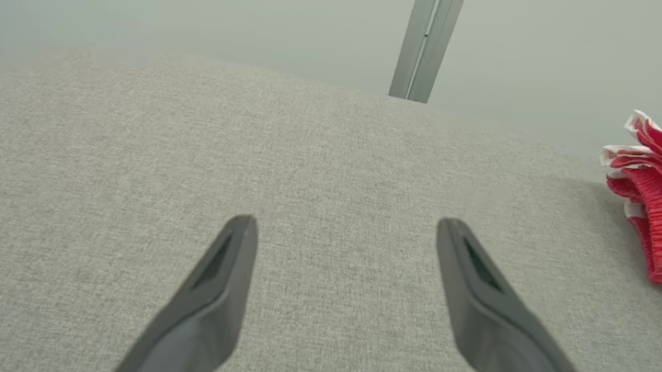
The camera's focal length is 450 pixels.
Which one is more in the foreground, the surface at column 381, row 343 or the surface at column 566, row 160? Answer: the surface at column 381, row 343
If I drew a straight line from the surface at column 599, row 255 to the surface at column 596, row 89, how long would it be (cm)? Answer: approximately 59.4 centimeters
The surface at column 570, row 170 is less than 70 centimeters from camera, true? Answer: yes
